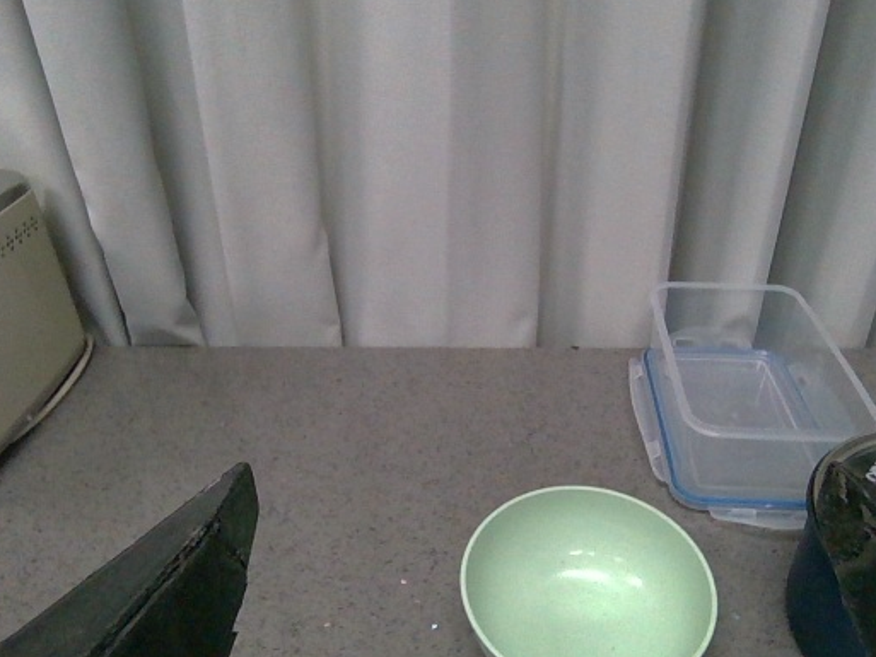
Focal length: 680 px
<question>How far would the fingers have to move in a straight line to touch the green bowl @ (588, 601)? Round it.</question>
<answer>35 centimetres from the fingertips.</answer>
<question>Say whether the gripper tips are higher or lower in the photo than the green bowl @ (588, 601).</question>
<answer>The gripper tips are higher in the photo.</answer>
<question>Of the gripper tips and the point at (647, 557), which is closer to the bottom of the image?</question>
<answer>The point at (647, 557) is closer to the bottom edge than the gripper tips.</answer>
